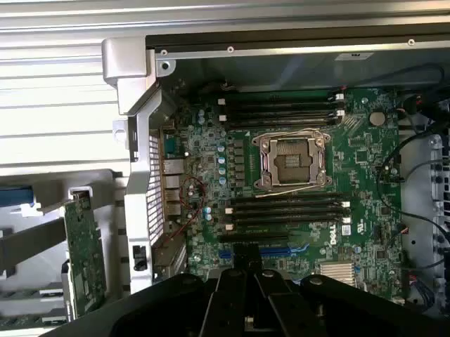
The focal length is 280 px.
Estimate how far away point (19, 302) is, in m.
0.37
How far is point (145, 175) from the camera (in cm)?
22.0
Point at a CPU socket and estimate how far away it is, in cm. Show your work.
Location: (292, 156)
Opposite edges: (261, 161), (324, 158)
Apparent size = sqrt((324 - 261)**2 + (161 - 158)**2) = 63 px
True size ~ 8.1 cm
Depth = focal length * true size / apparent size = 280 * 8.1 / 63 = 36.0 cm
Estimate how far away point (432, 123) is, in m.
0.35
